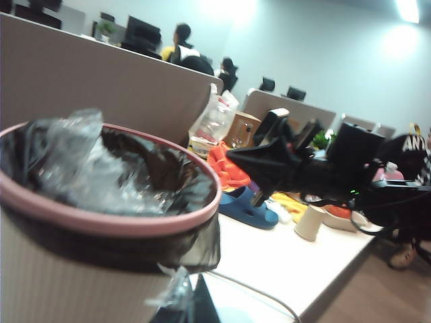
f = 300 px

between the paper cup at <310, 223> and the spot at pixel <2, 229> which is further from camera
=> paper cup at <310, 223>
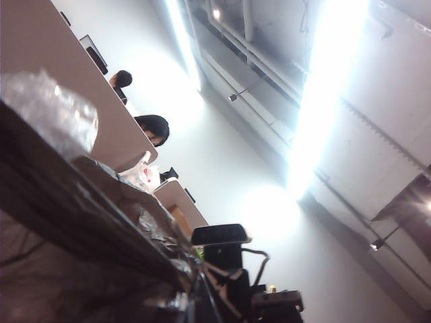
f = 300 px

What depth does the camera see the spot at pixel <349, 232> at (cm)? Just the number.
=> 501.9
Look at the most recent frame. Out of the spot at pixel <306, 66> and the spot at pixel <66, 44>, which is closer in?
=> spot at pixel <66, 44>
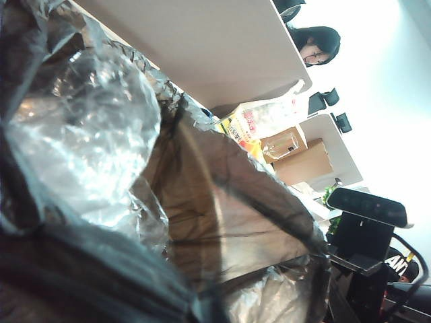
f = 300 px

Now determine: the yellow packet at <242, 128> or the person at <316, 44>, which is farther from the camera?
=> person
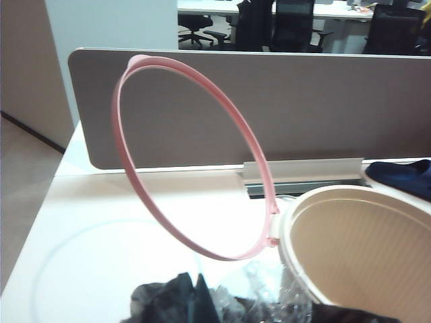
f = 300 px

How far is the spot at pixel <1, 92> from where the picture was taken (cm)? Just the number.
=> 236.1
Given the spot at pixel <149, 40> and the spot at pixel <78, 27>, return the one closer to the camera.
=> spot at pixel <78, 27>
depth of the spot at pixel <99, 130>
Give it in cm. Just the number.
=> 78.0
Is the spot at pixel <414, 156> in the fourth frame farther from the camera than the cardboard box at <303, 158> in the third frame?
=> no
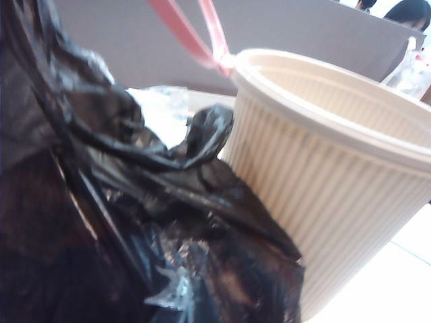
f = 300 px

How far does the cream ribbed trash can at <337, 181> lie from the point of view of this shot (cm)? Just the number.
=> 24.1
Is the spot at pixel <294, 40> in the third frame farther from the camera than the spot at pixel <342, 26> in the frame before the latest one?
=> no
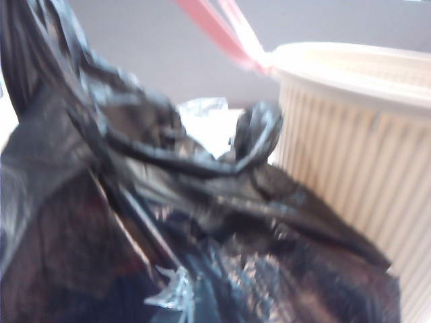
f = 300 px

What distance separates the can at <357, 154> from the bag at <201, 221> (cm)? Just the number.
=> 12.0
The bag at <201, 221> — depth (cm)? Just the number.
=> 18.3
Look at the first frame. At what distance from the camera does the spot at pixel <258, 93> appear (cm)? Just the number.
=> 141.3
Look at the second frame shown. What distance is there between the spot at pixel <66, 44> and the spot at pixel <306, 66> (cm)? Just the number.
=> 288.5
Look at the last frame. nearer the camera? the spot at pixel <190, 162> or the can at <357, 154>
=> spot at pixel <190, 162>
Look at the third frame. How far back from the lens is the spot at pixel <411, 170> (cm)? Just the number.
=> 440.9
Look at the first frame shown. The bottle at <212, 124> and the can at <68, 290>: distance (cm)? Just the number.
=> 91.5
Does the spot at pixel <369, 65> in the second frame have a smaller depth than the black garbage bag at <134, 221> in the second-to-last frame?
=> no
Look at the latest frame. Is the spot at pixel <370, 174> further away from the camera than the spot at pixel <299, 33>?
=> no
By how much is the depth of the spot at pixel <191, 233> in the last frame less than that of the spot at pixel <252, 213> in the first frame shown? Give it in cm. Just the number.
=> 74.9
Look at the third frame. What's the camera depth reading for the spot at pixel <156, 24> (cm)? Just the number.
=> 67.7
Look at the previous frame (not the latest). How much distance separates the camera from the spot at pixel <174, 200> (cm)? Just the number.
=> 21.2
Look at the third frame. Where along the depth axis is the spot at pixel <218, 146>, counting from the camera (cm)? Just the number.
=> 27.3
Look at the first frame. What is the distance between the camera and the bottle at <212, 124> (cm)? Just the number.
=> 114.3
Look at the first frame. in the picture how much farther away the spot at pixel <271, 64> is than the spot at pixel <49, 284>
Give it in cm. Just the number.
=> 523.8
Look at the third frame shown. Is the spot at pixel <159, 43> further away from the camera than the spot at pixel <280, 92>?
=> no
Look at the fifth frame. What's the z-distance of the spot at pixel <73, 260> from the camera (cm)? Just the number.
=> 16.9
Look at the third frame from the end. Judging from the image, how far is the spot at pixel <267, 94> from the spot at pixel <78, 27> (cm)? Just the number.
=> 153.8
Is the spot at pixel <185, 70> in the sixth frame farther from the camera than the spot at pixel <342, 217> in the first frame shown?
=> no
